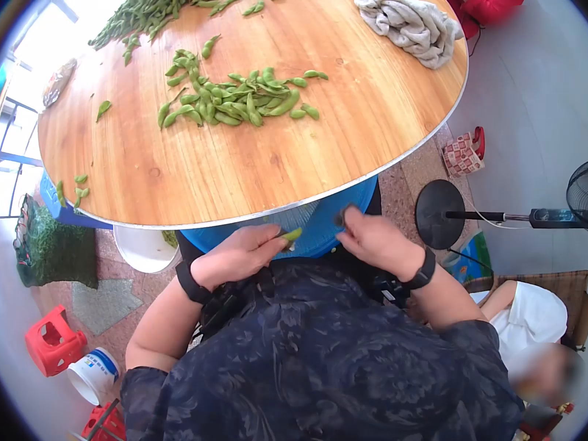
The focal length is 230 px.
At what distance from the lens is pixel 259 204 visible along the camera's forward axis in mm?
262

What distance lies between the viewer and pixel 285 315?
0.691 feet

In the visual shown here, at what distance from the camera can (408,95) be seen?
10.70 inches

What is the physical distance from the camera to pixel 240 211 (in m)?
0.261

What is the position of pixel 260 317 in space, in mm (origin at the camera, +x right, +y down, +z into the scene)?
(-36, 101, 218)

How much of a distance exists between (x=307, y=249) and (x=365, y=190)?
0.170 metres

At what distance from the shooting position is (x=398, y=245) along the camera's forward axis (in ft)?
0.966

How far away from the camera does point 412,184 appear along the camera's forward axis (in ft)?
3.437

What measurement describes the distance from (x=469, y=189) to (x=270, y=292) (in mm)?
1372

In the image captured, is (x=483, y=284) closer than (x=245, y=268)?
No

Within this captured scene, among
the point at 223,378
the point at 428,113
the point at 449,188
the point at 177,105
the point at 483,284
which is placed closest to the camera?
the point at 223,378

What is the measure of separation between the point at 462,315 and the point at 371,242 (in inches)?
7.40

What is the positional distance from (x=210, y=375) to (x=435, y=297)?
0.306m

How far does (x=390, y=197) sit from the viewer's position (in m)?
1.033

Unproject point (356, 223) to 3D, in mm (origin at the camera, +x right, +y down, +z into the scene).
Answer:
(90, 5, 318)

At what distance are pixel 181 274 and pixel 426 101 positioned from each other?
440 millimetres

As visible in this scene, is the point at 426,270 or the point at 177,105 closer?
the point at 177,105

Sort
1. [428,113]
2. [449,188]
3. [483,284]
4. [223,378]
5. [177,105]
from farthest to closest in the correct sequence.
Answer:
[449,188] > [483,284] > [428,113] > [177,105] > [223,378]

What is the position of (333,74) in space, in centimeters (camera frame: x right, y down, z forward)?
(5.1, -20.3, 26.2)

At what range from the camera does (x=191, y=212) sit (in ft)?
0.842

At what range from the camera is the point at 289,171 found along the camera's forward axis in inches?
10.40

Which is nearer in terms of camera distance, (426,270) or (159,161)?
(159,161)

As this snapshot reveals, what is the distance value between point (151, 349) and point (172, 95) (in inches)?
13.91
